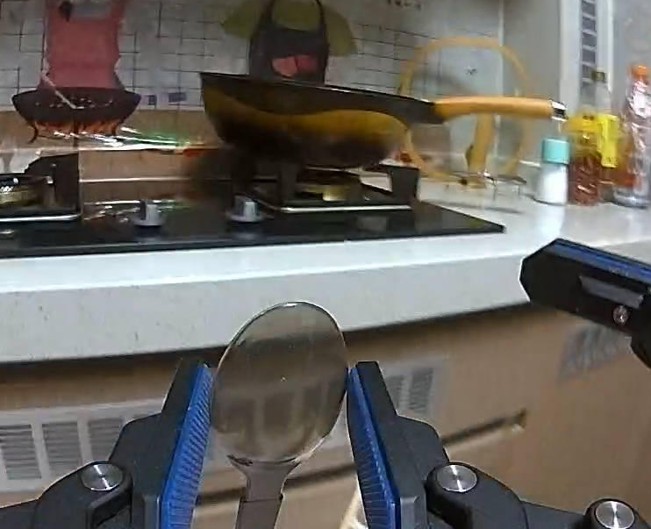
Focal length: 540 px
As the crow flies, the metal spoon at (282, 390) to the spot at (44, 375) is 30.9 cm.
The wok at (310, 120) lies at roughly 60.9 cm from the camera.
The range offset of the spot at (550, 465) beyond the metal spoon at (282, 390) is 57.6 cm.
Relative to the camera, the spot at (382, 190) is deeper than the kitchen counter at (11, 304) by 44.5 cm.
The spot at (248, 145) is at a depth of 66.1 cm.
Seen from the camera, the spot at (269, 87) lies at a depth of 59.7 cm.
In this image, the depth of the spot at (44, 375) is roughly 36.0 cm.
